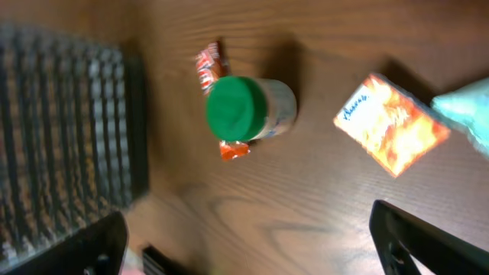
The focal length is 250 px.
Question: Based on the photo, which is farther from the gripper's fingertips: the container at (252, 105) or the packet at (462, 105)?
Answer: packet

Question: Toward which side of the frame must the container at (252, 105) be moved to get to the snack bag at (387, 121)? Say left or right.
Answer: right

